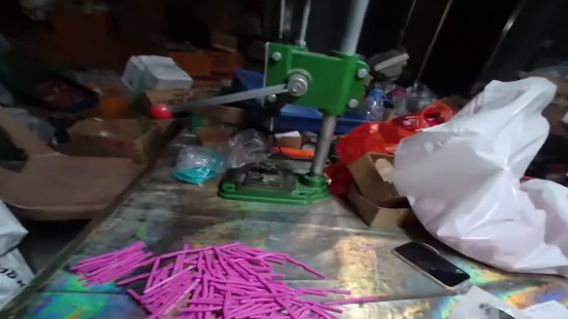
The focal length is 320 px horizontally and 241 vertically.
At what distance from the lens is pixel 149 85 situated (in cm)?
151.8

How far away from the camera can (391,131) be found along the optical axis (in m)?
0.80

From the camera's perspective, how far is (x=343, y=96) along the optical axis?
69.3 cm

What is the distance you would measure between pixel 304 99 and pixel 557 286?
0.70 metres

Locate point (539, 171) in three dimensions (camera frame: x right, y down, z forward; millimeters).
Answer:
(1728, 91, 2091)

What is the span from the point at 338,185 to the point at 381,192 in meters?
0.16

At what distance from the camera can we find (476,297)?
0.46 metres

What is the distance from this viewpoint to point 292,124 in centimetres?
112.6

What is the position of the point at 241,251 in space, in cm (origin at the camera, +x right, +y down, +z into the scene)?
(-8.0, 22.4, 56.9)

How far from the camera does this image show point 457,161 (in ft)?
1.77

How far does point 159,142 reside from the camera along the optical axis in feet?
4.62

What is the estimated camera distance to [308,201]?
793 millimetres

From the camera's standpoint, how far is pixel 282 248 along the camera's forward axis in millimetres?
599

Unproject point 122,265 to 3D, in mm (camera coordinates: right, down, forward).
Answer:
(-271, 230, 514)

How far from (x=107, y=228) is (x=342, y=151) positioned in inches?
21.61
